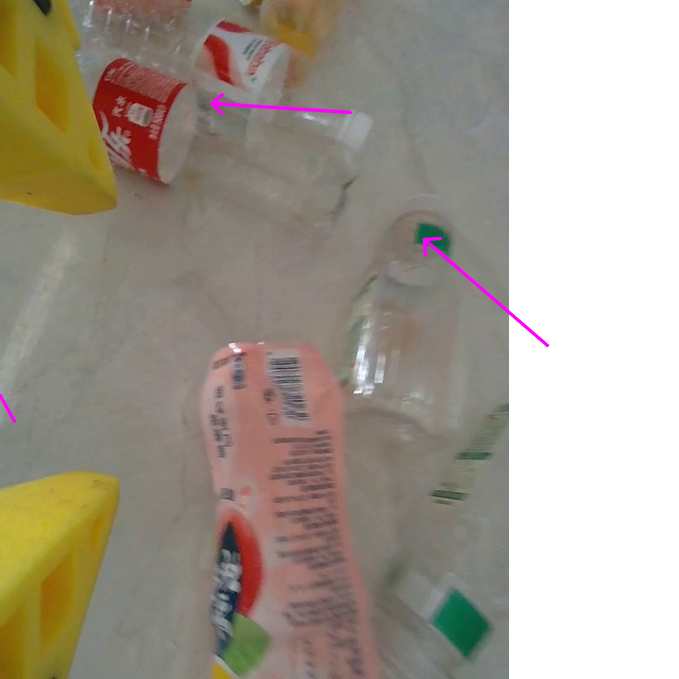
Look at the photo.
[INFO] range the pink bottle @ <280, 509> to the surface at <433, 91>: 38.1 centimeters
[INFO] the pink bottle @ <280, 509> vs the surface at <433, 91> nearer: The pink bottle @ <280, 509>
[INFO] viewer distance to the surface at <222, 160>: 30.7 centimeters
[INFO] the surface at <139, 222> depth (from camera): 27.9 centimeters
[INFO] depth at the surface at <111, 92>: 24.0 centimeters
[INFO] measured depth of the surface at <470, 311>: 28.9 centimeters
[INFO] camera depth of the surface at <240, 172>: 30.6 centimeters
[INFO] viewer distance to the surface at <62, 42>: 6.7 centimeters
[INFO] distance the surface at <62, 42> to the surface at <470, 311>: 28.9 centimeters
